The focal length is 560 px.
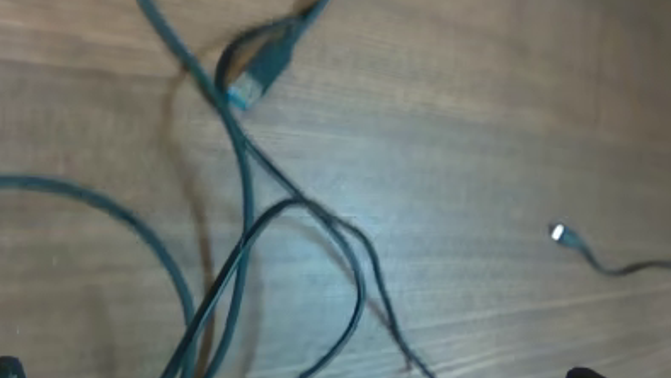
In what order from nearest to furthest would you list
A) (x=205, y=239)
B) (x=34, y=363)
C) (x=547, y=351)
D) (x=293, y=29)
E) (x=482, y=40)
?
(x=34, y=363)
(x=205, y=239)
(x=293, y=29)
(x=482, y=40)
(x=547, y=351)

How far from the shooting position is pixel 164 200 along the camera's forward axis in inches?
8.66

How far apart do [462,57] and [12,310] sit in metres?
0.267

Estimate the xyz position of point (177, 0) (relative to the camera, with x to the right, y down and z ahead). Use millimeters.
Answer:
(-65, -77, 224)

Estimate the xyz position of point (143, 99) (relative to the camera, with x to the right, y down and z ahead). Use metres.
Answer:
(-0.076, -0.035, 0.215)

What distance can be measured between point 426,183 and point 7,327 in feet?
0.710

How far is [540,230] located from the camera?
0.383m

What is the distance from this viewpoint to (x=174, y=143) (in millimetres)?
223

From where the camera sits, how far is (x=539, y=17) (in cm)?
38.2

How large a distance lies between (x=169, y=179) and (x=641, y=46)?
1.383 ft

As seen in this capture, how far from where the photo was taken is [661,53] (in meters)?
0.496

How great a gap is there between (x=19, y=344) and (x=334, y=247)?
0.470ft

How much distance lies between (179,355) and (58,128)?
0.102m

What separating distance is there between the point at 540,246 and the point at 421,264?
4.58 inches

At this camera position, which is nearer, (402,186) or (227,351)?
(227,351)

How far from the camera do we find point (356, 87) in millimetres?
282

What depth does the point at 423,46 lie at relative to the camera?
31.2 cm

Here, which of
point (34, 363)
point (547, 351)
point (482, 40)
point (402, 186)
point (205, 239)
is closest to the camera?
point (34, 363)

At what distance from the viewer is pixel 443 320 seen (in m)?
0.324

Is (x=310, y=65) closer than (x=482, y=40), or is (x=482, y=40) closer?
(x=310, y=65)

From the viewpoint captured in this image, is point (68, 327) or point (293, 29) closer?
point (68, 327)

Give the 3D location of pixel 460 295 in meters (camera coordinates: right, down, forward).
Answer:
(0.074, 0.063, 0.332)

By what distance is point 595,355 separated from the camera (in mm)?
429
